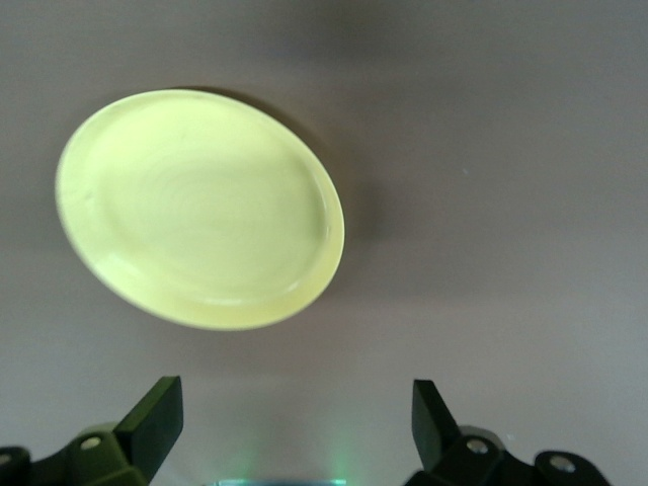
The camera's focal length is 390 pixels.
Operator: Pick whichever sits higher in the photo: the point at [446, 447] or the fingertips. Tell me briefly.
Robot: In the photo, the fingertips appear higher than the point at [446, 447].
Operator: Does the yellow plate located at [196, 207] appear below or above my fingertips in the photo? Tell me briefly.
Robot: The yellow plate located at [196, 207] appears above the fingertips in the photo.
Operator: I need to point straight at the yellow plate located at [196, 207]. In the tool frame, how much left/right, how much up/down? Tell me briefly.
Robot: It's 0.08 meters left and 0.07 meters up.
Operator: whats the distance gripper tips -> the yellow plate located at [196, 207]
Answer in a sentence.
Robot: Measured at the fingertips, my distance to the yellow plate located at [196, 207] is 0.16 meters.
